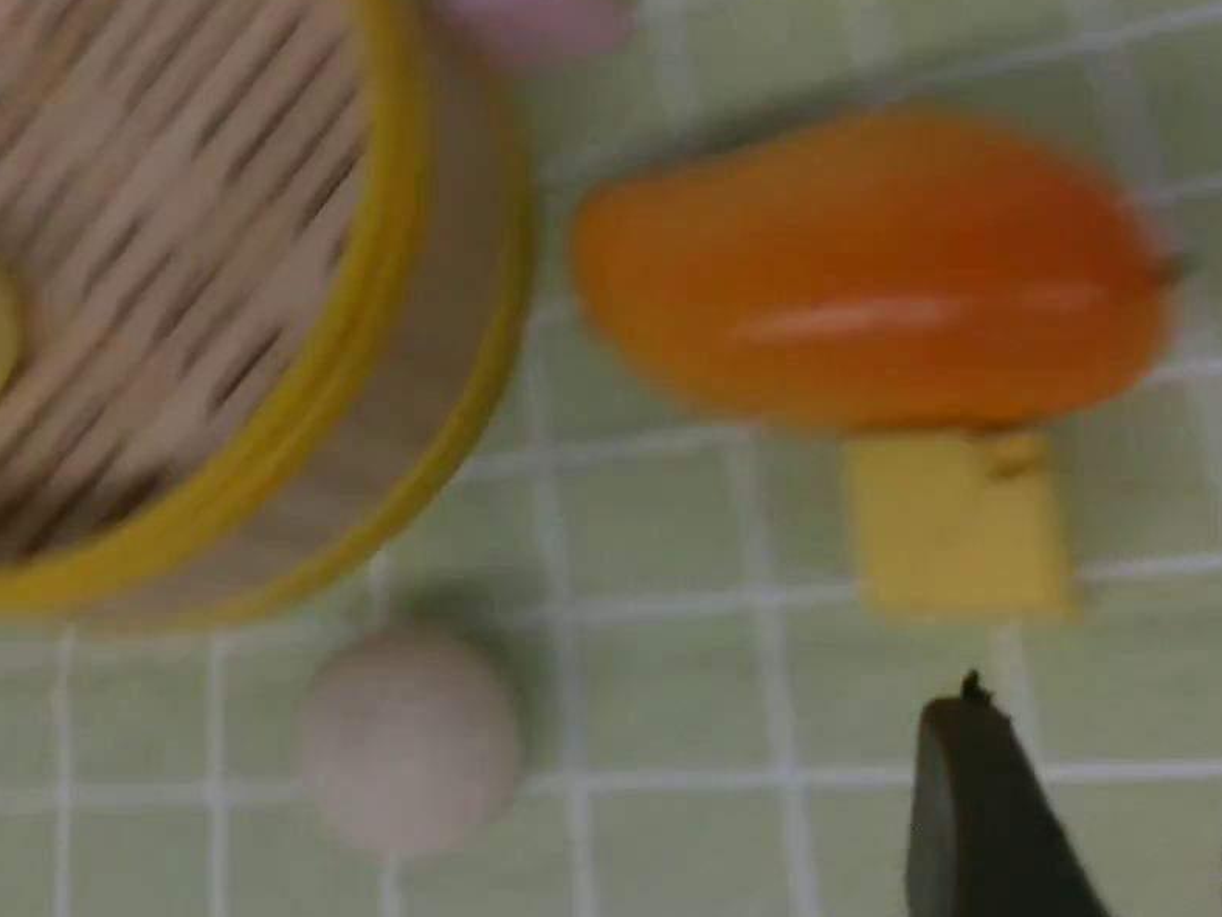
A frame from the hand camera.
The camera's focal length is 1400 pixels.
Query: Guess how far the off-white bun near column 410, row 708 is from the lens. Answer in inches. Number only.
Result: 12.4
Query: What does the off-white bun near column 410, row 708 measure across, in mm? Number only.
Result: 50
